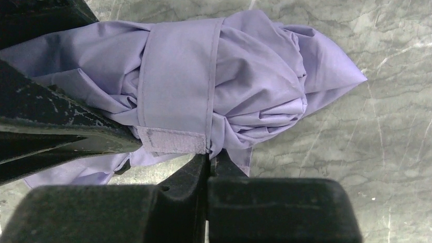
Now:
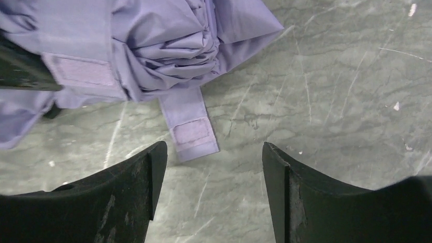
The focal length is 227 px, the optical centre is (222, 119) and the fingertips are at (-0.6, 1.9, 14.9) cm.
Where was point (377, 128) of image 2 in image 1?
out of view
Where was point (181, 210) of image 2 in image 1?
out of view
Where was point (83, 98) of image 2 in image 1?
[159, 157]
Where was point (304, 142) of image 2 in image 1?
[377, 188]
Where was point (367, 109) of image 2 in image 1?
out of view
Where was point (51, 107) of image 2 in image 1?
[123, 165]
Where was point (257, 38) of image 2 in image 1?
[335, 88]
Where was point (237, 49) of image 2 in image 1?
[311, 99]
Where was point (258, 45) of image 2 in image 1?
[335, 95]
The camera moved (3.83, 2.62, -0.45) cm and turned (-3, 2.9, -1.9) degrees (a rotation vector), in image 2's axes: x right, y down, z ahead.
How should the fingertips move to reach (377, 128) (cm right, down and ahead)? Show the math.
Same point in image 1: out of view, so can't triangulate
Depth ≈ 17.1 cm
Right of the camera = (x - centre x) · depth / focal length = (377 - 222) · 17.1 / 227 = 11.7 cm
Down from the camera = (y - centre y) · depth / focal length = (128 - 119) · 17.1 / 227 = 0.7 cm
Offset = (right, down, depth) - fingertips = (11.7, 0.7, 17.1) - (-0.6, 1.9, 14.9) = (12.3, -1.2, 2.2) cm
Between the fingers? no
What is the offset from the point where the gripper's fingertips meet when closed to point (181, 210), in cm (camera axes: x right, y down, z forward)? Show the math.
Same point in image 1: out of view, so can't triangulate
Depth ≈ 17.8 cm
Right of the camera = (x - centre x) · depth / focal length = (181 - 222) · 17.8 / 227 = -3.2 cm
Down from the camera = (y - centre y) · depth / focal length = (210 - 119) · 17.8 / 227 = 7.1 cm
Offset = (right, down, depth) - fingertips = (-3.2, 7.1, 17.8) - (-0.6, 1.9, 14.9) = (-2.6, 5.2, 2.9) cm
Between the fingers? no
